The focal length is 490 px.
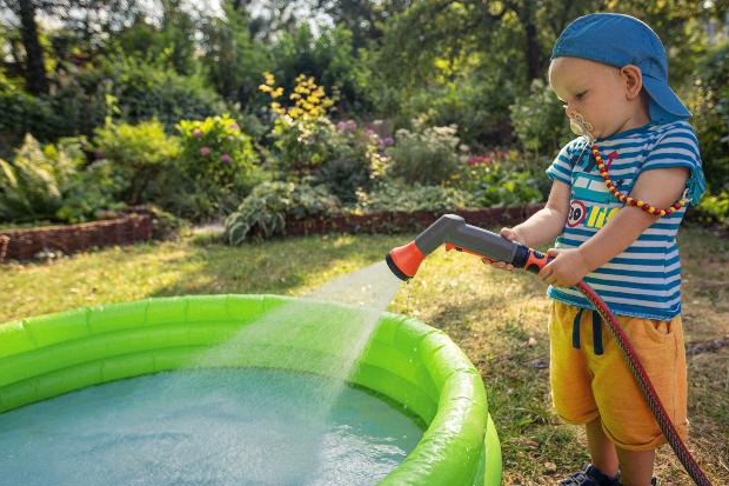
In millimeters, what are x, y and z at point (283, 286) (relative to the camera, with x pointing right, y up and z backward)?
(-653, -353, -4072)

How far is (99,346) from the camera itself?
8.65ft

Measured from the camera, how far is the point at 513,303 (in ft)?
11.3

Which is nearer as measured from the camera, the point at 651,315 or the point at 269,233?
the point at 651,315

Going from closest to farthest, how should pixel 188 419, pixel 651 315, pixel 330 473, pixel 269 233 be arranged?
pixel 651 315 < pixel 330 473 < pixel 188 419 < pixel 269 233

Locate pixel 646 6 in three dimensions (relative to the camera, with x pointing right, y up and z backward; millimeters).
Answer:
(5865, 4918, -9813)

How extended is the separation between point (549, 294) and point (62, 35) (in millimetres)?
13298

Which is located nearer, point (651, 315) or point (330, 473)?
point (651, 315)

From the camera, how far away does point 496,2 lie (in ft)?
37.7

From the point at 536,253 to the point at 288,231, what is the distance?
5.08m

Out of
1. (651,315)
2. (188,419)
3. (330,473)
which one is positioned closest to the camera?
(651,315)

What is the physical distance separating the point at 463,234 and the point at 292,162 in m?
6.38

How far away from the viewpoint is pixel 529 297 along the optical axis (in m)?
3.55

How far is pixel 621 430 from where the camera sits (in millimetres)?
1428

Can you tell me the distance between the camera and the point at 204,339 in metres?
2.73

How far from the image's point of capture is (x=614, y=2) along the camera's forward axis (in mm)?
10092

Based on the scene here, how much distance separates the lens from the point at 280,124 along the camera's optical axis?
7541mm

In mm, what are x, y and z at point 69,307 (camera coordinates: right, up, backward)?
(-2198, -481, -3807)

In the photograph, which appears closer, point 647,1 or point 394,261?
point 394,261

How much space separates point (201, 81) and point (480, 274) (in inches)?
424

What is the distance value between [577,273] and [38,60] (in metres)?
11.0

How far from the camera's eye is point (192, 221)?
7501 mm

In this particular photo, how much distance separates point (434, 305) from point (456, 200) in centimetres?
318
